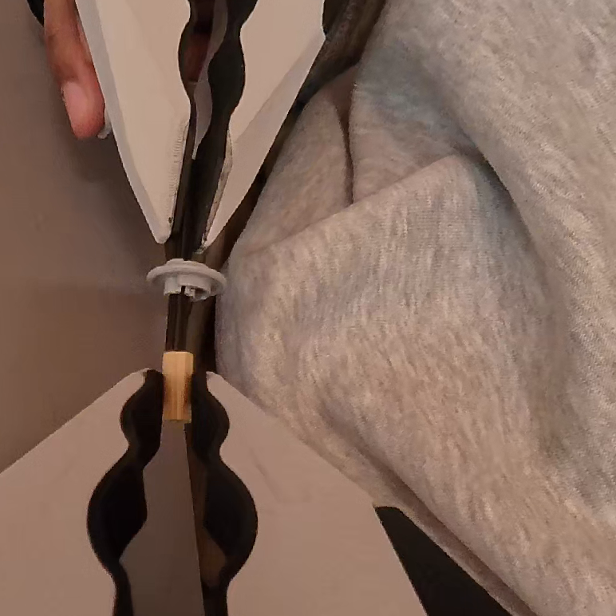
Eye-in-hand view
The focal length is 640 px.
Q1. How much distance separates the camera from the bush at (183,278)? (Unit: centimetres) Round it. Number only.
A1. 15

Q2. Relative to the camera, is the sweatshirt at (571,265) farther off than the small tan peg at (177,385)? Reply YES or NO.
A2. YES

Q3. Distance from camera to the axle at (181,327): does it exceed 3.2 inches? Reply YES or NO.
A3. YES

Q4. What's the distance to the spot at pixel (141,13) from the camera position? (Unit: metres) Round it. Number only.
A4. 0.16

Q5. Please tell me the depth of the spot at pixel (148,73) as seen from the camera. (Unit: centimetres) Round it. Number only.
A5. 16

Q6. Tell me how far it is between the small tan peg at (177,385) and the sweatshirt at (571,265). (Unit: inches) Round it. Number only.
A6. 4

